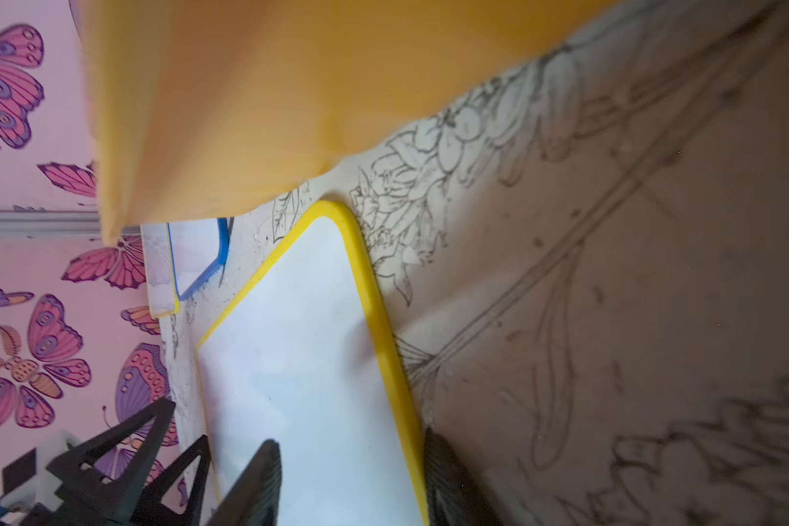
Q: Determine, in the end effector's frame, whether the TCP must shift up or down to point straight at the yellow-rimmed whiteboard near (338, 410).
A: down
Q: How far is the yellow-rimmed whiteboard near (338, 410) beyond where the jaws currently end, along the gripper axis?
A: roughly 35 millimetres
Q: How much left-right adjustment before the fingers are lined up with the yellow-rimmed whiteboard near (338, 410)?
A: left: 6 millimetres
